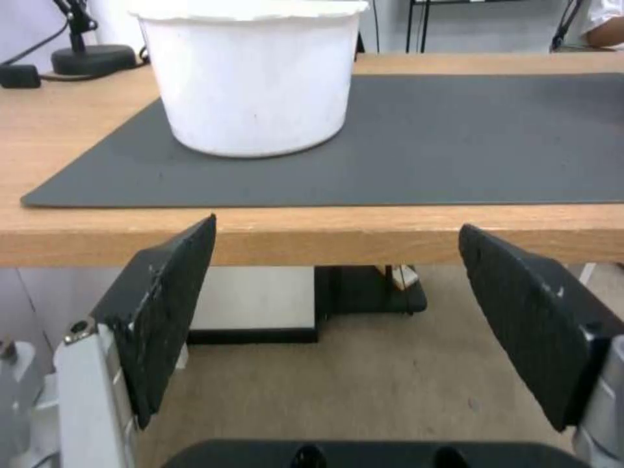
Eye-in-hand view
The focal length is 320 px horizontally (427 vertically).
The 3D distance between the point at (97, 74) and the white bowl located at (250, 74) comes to 50.2 centimetres.
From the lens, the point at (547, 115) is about 41.5 centimetres away.
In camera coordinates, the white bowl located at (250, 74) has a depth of 25.9 centimetres.
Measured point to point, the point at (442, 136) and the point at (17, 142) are 46.8 centimetres apart.
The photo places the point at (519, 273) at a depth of 9.4 centimetres.
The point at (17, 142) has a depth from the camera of 34.4 centimetres.
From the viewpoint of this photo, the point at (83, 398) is 6.5 centimetres away.
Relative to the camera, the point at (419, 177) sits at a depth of 27.7 centimetres.
